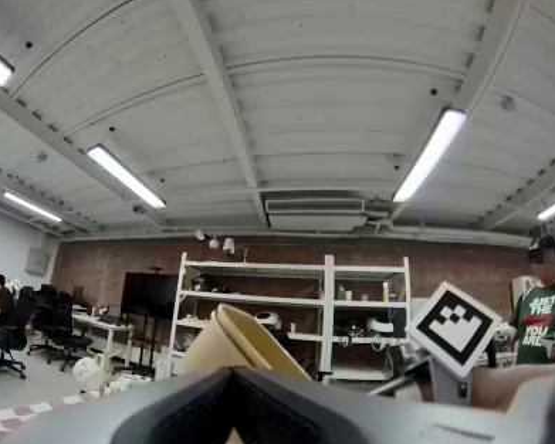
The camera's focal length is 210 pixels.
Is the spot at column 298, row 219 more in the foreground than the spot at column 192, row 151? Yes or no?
No
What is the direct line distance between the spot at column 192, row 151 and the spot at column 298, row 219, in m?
1.66m
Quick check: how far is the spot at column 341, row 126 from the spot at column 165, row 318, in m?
3.27m
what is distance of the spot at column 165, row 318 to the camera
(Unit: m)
2.64m
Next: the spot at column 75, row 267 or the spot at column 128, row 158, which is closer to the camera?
The spot at column 128, row 158
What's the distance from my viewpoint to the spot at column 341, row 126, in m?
2.04m
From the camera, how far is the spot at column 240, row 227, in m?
3.54m
